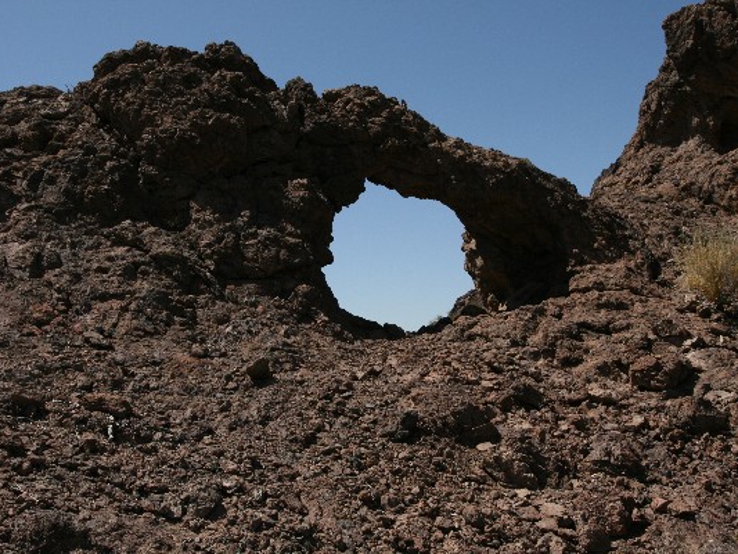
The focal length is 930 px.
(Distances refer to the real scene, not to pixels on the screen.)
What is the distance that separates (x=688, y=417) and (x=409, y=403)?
201 centimetres

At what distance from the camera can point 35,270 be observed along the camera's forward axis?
298 inches

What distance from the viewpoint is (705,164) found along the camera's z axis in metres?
10.6

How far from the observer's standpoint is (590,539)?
18.6 ft

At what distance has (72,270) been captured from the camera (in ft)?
25.1

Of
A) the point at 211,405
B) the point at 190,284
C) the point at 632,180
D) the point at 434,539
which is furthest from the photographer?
the point at 632,180

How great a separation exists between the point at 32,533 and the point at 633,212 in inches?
282

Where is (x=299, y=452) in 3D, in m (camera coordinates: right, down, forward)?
(-0.46, 1.18, 6.23)

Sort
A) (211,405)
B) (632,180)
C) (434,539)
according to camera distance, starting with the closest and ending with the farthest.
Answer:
(434,539), (211,405), (632,180)

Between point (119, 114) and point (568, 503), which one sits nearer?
point (568, 503)

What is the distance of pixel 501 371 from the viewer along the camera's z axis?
7390 mm

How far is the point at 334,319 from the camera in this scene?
8.40m

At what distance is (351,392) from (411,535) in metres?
1.59

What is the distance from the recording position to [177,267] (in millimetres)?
7946

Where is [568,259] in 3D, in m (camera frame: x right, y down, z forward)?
(1.94, -0.17, 9.07)

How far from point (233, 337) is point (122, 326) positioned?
34.7 inches

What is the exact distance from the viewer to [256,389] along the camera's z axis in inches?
272

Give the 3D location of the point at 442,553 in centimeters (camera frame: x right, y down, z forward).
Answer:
(43, 162, 545)

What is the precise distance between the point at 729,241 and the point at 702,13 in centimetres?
342

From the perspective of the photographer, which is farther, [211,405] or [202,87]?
[202,87]

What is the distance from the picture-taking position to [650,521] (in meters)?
5.89

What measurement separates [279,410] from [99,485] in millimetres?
1469

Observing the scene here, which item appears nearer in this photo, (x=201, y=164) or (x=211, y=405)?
(x=211, y=405)
